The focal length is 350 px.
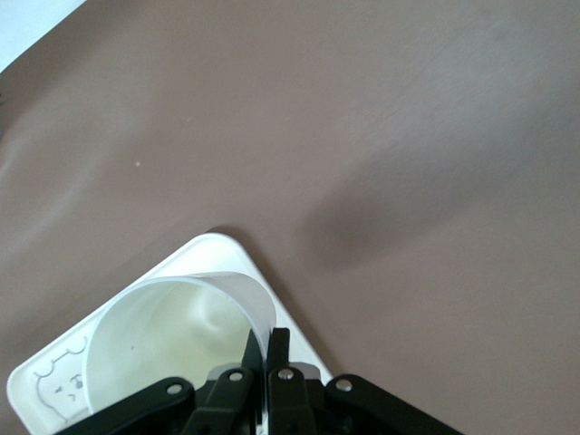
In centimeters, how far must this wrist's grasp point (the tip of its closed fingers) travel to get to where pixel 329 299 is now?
15.0

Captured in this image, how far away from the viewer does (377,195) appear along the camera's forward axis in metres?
0.290

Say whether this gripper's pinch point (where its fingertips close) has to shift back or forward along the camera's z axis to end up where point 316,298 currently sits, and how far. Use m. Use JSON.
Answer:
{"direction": "forward", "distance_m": 0.145}

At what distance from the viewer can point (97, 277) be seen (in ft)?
1.139

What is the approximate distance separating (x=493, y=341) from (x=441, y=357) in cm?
4.3

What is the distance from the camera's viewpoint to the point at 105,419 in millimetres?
95

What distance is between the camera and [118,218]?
1.102ft

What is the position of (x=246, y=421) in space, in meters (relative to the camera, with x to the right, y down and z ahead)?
(-0.014, 0.062, 0.106)

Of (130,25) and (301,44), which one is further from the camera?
(130,25)

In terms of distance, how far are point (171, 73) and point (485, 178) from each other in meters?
0.280

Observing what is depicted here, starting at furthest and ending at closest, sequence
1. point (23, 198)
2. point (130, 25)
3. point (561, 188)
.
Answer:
point (23, 198), point (130, 25), point (561, 188)

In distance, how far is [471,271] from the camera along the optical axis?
0.284 metres

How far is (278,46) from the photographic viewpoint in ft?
0.956

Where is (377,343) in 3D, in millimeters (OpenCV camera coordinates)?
(74, 108, 304)

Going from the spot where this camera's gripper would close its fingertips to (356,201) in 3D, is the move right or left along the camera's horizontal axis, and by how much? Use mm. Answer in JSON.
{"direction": "right", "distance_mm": 65}

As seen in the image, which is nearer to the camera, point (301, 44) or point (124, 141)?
point (301, 44)

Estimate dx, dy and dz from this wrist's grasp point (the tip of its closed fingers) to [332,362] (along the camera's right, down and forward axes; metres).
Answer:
(0.047, 0.068, 0.149)

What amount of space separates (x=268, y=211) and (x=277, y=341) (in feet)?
0.572

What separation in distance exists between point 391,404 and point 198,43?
1.016ft

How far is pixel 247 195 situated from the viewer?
310 mm

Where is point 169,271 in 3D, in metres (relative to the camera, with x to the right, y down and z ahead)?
(-0.115, 0.049, 0.329)

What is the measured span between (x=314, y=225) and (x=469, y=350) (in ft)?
0.546

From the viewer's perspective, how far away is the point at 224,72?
302 millimetres

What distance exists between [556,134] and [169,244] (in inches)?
13.16

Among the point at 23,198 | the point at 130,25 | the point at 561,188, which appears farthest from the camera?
the point at 23,198

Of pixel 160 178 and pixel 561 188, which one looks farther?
pixel 160 178

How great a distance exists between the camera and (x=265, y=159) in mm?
304
